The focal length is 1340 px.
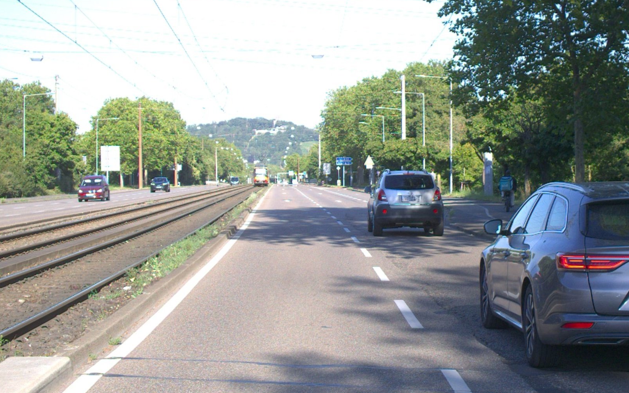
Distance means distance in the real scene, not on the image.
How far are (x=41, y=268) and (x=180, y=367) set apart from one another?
13.6 meters

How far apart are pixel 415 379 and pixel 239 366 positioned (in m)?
1.61

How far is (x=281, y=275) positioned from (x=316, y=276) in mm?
566

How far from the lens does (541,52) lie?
130ft

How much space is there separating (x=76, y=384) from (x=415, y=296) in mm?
8660

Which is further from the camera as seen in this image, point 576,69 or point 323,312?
point 576,69

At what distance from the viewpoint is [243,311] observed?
15.4m

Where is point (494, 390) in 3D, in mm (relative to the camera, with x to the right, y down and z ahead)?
(1306, 1395, 9679)

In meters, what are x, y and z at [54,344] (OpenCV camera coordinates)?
(-2.56, 1.45, 13.20)

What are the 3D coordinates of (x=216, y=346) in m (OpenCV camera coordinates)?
(-0.90, 1.36, 12.27)

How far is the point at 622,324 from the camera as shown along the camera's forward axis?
8821 mm

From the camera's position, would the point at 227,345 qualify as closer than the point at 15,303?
Yes

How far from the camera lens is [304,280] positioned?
20152mm

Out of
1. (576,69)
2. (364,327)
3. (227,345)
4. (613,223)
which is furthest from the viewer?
(576,69)

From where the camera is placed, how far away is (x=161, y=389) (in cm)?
943

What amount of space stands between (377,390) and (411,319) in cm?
508

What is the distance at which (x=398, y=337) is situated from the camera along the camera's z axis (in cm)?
1302

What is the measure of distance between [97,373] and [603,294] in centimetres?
397

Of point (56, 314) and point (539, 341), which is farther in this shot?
point (56, 314)

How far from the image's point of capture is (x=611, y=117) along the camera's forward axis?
3799cm

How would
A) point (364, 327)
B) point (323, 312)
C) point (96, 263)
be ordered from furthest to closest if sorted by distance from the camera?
point (96, 263) → point (323, 312) → point (364, 327)

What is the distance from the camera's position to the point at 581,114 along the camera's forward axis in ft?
147

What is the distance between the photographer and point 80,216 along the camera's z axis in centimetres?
4903
